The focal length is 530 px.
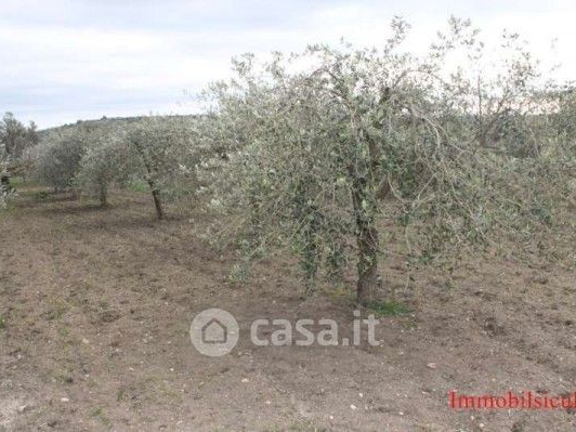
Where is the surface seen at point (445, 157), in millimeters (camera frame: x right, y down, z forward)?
(2186, -812, 7435)

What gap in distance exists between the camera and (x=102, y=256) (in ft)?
51.6

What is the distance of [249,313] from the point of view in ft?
32.9

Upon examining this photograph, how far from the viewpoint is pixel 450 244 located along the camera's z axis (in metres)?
7.33

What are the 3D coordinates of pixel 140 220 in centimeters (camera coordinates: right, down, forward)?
(-606, 18, 2189)

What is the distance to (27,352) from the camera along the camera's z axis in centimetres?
872

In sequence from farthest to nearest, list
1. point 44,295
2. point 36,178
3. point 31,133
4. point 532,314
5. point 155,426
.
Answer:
point 31,133 > point 36,178 > point 44,295 > point 532,314 > point 155,426

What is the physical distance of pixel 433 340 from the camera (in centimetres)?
861

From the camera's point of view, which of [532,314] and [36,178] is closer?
[532,314]

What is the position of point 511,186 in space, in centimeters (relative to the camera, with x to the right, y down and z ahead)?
(314, -41, 753)

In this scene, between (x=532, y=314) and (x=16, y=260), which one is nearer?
(x=532, y=314)

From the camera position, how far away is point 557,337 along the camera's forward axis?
865 centimetres

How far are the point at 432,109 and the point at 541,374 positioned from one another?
419cm

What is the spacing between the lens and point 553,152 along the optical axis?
24.8 ft

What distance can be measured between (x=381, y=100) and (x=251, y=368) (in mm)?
4455

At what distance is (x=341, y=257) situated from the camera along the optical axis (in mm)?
7450

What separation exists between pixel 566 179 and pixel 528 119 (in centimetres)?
127

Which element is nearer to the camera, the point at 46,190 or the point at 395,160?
the point at 395,160

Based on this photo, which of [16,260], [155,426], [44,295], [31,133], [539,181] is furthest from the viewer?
[31,133]

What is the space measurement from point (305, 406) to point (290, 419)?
0.37 m

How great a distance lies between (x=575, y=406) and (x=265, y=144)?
5.14 metres

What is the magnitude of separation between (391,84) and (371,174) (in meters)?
1.80

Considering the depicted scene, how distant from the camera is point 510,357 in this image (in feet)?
26.2
